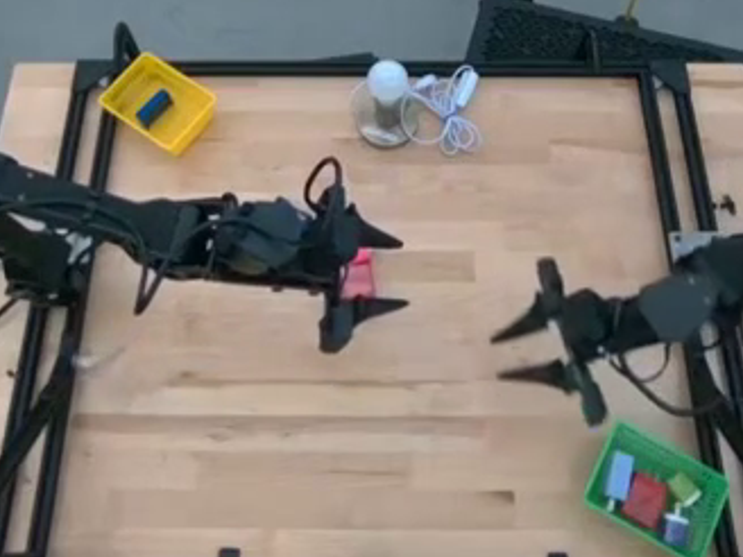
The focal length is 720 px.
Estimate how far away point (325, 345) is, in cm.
74.5
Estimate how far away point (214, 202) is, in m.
0.731
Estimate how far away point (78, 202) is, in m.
0.686
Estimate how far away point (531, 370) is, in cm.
76.1
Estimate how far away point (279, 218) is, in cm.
68.0
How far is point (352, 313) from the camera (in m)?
0.737
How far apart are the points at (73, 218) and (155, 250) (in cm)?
8.1
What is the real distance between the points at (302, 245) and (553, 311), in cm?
28.2
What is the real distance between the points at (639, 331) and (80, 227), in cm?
57.4
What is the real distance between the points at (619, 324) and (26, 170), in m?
0.609
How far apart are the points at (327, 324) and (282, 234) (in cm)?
12.4
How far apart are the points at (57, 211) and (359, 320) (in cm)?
31.2
